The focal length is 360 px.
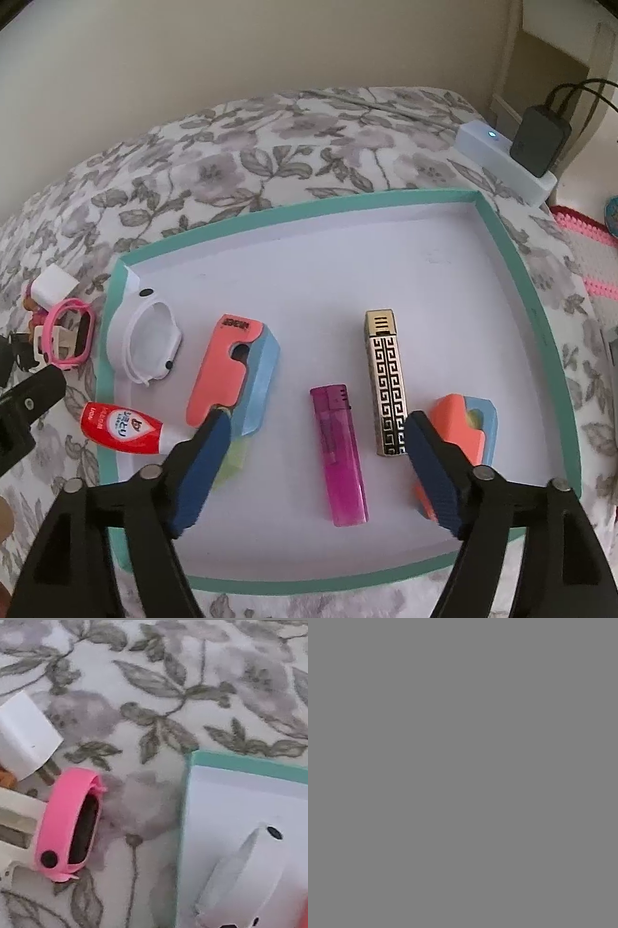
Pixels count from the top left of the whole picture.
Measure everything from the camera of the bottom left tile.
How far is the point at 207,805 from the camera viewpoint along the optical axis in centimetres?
21.9

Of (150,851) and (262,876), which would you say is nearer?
(262,876)

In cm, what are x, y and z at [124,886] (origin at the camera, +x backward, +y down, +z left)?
(-19.0, 6.2, 1.6)

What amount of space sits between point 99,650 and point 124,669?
3.1 centimetres

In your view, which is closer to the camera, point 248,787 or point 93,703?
point 248,787

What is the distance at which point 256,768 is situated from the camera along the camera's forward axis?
0.215 metres

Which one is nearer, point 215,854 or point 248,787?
point 215,854

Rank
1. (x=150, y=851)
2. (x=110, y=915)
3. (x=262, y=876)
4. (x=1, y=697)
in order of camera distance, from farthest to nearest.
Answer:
(x=1, y=697) > (x=150, y=851) > (x=110, y=915) > (x=262, y=876)

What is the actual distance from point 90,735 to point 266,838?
13.4 cm

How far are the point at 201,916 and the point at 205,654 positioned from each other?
21.0cm

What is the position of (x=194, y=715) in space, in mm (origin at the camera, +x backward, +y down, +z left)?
(-260, -43, -30)

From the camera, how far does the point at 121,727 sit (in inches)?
9.68

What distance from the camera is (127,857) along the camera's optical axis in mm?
199

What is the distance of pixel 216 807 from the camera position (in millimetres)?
219

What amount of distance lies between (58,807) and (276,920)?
137 millimetres

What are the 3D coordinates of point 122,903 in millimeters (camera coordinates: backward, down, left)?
(-185, 69, 16)

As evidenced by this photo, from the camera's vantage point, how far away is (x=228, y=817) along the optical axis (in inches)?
8.55

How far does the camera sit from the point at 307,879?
204 mm

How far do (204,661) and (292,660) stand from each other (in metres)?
0.098

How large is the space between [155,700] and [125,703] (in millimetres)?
22

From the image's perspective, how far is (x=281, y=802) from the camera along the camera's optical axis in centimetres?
22.9

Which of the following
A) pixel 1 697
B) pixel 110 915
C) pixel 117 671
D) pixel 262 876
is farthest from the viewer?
pixel 117 671

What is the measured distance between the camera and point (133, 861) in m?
0.198
